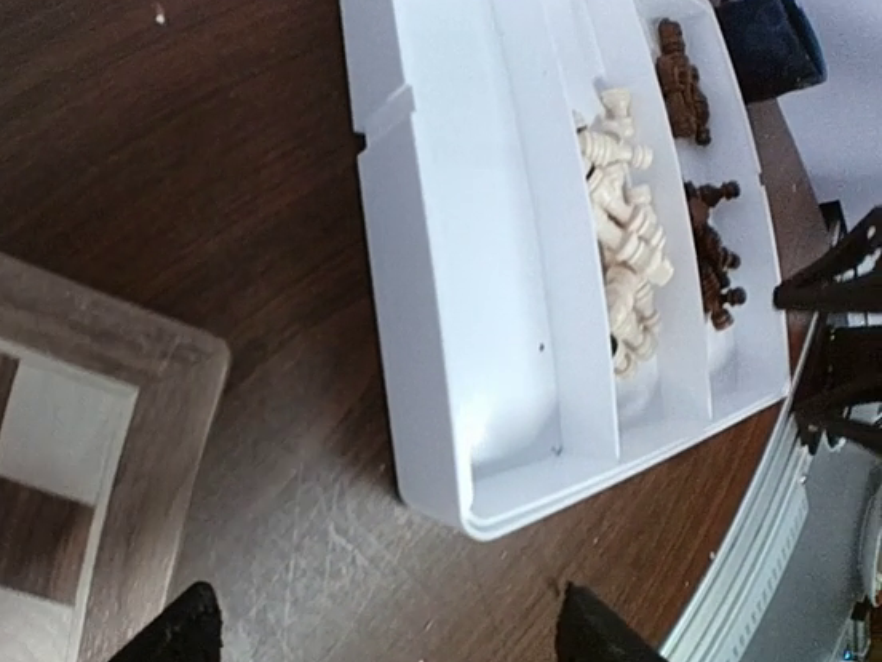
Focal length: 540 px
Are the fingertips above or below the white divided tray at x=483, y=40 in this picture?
below
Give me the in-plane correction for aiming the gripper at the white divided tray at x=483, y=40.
right 4.2cm; up 12.0cm
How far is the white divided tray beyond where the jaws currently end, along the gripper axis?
19.4cm
